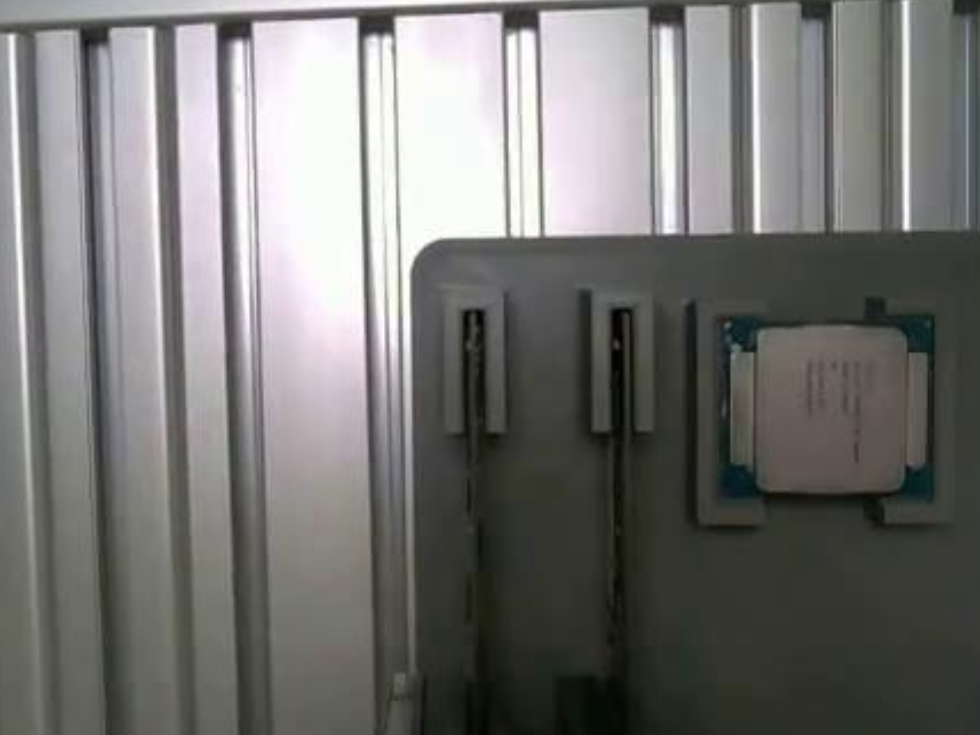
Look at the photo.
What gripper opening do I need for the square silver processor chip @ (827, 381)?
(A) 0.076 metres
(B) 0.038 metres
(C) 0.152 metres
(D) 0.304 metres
B
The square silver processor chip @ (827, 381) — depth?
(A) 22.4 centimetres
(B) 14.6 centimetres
A
